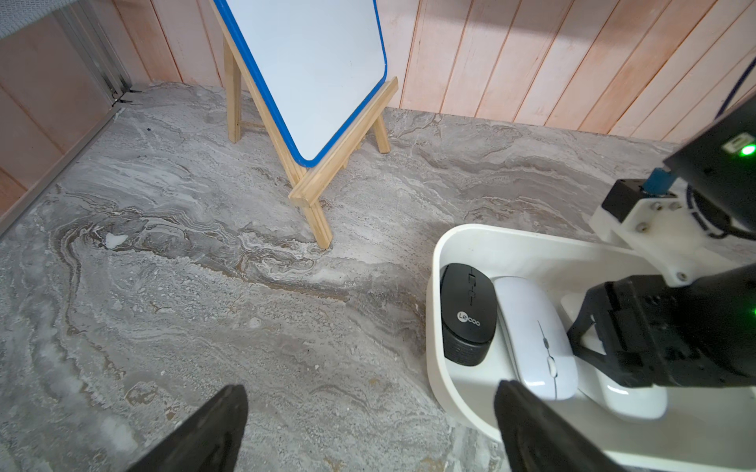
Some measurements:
- What's the lateral misalignment of the white mouse @ (536, 335) relative to the jaws?
- right: 15.0 centimeters
- distance left right from fingers to the black mouse @ (468, 294)?
- right: 9.2 centimeters
- Find how much the wooden easel leg @ (234, 126) is above or below the end effector axis, per the wrist camera.
- up: 5.6 centimeters
- Along the approach direction, how far must the gripper still advance to reach the black mouse @ (468, 294)?
- 14.0 centimeters
- the depth at the white mouse @ (536, 335)?
- 24.1 centimeters
